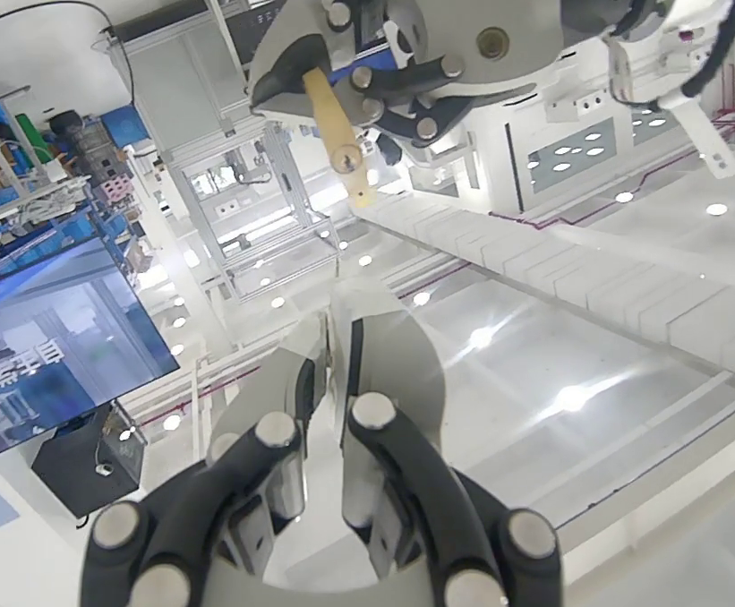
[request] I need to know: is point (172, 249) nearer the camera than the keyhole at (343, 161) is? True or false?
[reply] False
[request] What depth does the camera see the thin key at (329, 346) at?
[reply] 11.7 cm
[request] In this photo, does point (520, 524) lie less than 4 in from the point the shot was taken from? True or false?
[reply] True
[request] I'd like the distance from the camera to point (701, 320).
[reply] 416.5 cm
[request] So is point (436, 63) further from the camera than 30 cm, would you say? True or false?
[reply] False
